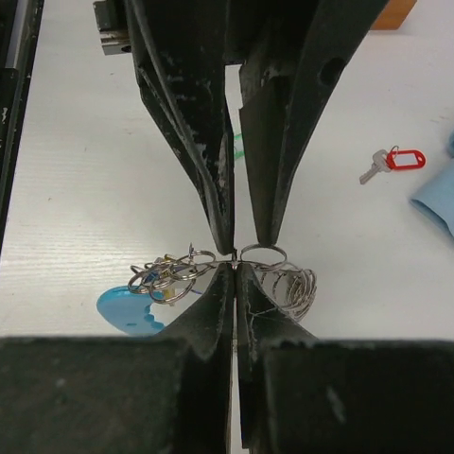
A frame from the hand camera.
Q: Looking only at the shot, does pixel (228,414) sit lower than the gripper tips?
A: Yes.
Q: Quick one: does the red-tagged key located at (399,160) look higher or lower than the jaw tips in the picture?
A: Higher.
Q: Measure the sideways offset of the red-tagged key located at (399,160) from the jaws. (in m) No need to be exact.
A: 0.17 meters to the right.
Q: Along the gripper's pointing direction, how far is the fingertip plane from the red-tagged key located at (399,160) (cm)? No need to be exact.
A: About 23 centimeters.
